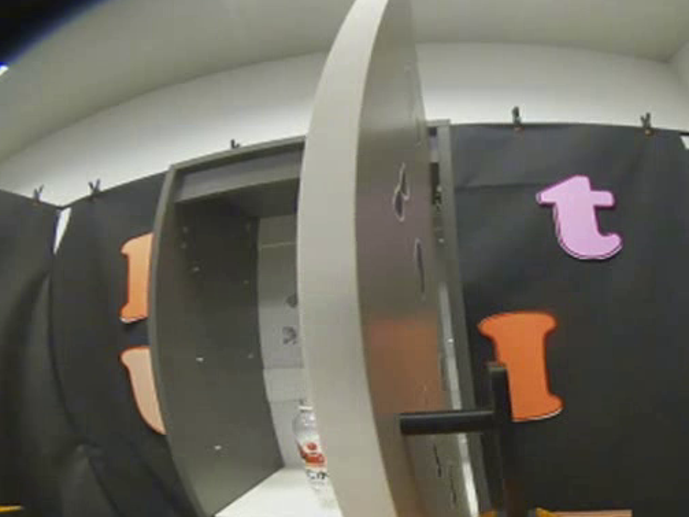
What's the z-distance of pixel (x=345, y=397) from the camera? Report lengths in m. A rough figure will do. Reply in plain English.
Answer: 0.08m.
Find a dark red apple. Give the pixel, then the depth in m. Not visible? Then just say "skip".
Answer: skip
In this photo, does the bottle lie less than 0.17m from the point the shot was taken from? Not visible? Then just say "skip".
Answer: nope
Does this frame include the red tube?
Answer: nope
Depth estimate for pixel (x=280, y=405), please. Report lengths in m. A rough figure will do. Reply in plain English.
Answer: Depth: 0.31m.
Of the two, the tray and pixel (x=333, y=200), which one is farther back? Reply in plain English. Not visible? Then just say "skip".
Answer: skip
